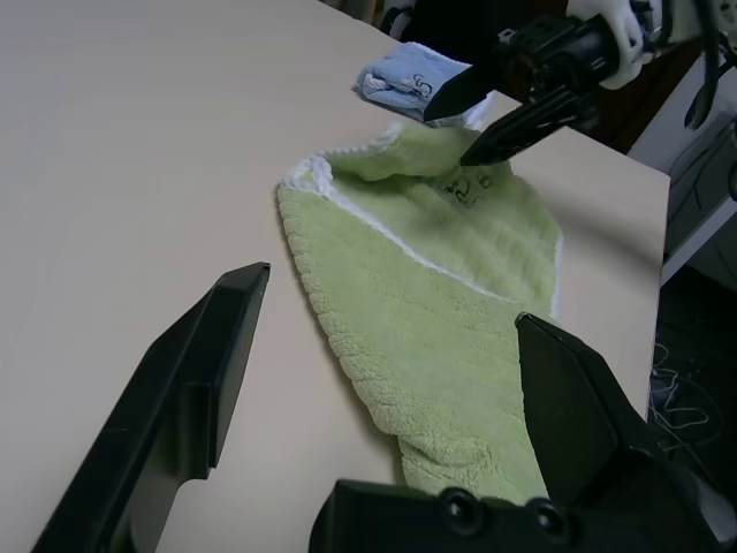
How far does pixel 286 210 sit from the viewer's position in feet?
1.166

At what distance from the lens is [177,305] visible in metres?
0.286

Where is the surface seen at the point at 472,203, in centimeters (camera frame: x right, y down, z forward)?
(9.6, -7.0, 41.9)

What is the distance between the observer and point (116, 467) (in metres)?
0.061

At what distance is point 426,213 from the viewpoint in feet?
1.317

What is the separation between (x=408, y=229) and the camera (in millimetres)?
383

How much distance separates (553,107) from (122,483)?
306mm

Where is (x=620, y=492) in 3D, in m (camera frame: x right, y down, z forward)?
(0.046, 0.039, 0.082)

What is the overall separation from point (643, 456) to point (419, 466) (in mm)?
173

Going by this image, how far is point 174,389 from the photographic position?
74 millimetres

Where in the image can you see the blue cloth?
(404, 77)

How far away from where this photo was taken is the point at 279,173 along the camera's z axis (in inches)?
15.69

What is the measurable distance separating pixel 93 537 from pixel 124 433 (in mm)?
15

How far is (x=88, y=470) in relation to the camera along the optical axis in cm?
6.1
